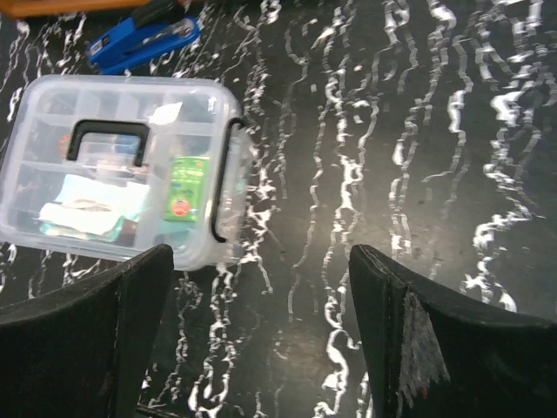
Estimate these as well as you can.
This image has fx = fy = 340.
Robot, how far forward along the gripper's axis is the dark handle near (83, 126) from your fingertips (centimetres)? 18.2 cm more.
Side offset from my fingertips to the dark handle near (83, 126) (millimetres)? Looks like 169 mm to the left.
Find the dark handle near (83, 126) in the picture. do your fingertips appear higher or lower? In the picture, the fingertips appear lower than the dark handle near (83, 126).
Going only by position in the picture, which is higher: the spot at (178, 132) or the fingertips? In the picture, the spot at (178, 132) appears higher than the fingertips.
